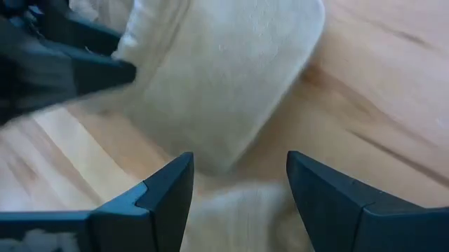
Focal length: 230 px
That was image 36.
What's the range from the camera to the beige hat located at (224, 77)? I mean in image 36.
160 millimeters
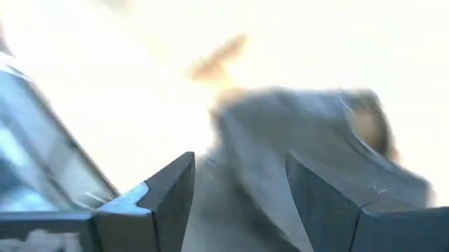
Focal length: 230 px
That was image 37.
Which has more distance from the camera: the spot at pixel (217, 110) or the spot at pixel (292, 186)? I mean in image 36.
the spot at pixel (217, 110)
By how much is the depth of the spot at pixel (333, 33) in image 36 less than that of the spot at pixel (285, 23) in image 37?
59 millimeters
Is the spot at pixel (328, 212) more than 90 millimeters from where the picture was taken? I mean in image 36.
nope
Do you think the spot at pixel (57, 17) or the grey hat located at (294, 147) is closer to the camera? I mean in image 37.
the grey hat located at (294, 147)
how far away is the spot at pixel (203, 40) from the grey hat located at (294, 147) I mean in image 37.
135 millimeters
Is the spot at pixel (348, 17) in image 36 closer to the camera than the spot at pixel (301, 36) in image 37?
yep
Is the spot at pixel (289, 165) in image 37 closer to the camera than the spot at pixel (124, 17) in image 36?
yep
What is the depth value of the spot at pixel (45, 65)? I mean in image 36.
118 millimeters
